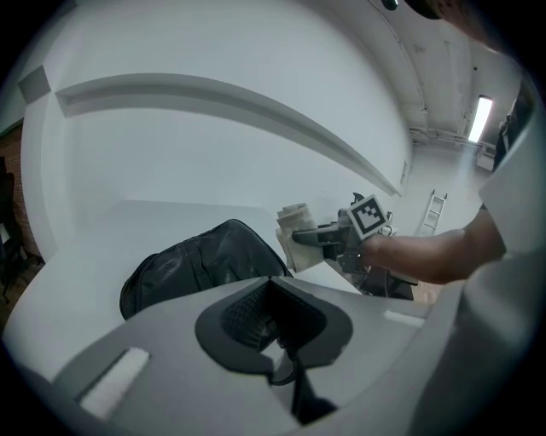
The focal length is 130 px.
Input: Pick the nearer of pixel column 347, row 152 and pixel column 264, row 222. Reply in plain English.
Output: Pixel column 264, row 222, by the look of it.
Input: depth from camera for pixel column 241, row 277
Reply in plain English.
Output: The depth is 20.1 centimeters.
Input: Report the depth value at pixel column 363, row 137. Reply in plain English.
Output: Pixel column 363, row 137 sits about 107.1 centimeters away.
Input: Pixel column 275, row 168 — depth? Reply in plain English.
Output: Roughly 95.5 centimeters from the viewpoint.
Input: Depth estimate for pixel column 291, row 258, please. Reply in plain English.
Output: Roughly 29.3 centimeters from the viewpoint.
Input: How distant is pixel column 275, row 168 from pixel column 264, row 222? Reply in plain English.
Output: Just about 46.0 centimeters.
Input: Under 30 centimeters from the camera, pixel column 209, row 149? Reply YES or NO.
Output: NO
